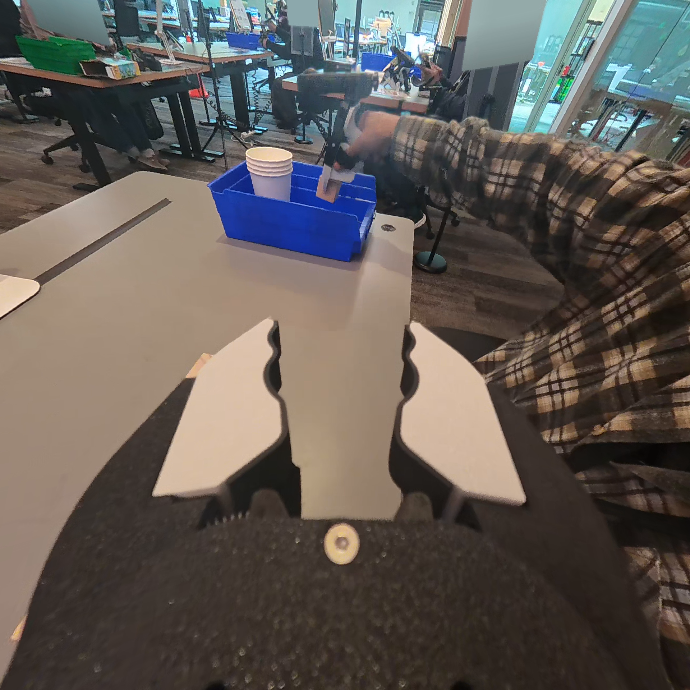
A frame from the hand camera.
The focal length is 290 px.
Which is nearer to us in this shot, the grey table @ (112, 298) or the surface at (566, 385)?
The surface at (566, 385)
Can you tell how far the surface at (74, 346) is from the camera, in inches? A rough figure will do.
15 in
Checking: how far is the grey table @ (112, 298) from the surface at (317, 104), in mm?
1813 mm
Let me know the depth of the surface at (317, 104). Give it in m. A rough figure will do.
1.67 m
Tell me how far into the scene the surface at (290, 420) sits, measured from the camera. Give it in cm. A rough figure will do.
34 cm
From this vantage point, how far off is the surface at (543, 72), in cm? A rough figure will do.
371 cm
